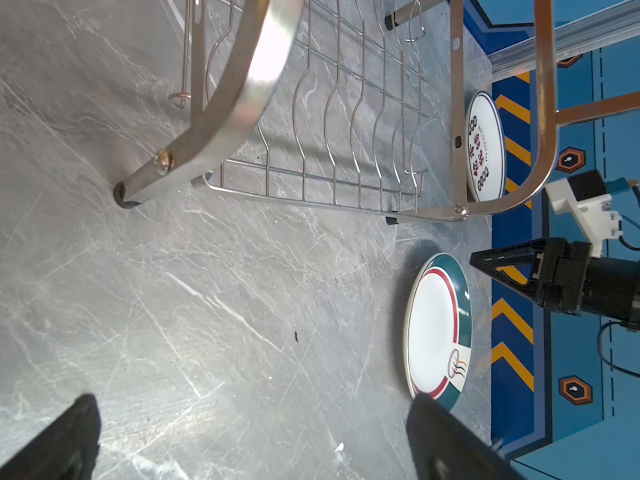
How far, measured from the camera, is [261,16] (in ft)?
0.255

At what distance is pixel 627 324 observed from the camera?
1.244 feet

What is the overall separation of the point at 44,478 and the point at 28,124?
16.1 cm

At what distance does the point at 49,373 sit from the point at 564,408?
810 mm

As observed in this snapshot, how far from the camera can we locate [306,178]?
300 mm

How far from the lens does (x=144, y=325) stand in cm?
18.5

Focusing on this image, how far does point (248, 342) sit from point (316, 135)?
190 mm

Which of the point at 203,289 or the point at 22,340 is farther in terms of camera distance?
the point at 203,289

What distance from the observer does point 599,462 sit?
2.138 feet

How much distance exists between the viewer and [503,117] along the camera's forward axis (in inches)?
30.75

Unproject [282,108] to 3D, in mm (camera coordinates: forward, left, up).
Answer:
(277, 35, 109)

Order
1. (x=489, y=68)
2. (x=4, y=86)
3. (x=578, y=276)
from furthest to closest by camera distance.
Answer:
(x=489, y=68), (x=578, y=276), (x=4, y=86)

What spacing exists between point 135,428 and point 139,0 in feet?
0.834

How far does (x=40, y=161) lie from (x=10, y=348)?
9.2cm

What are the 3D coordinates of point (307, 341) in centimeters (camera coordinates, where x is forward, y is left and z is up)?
(30.0, 1.4, -8.8)

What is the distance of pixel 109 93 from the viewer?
168 mm

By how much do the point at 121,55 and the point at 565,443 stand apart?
34.05 inches

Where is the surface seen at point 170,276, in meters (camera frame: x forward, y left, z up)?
(0.198, 0.100, -0.023)

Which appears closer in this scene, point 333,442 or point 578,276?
point 333,442

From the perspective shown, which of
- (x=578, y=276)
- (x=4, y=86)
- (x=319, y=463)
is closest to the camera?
(x=4, y=86)

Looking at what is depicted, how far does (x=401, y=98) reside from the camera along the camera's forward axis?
1.434 ft

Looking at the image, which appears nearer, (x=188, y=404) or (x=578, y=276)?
(x=188, y=404)

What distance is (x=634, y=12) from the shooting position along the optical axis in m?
0.651
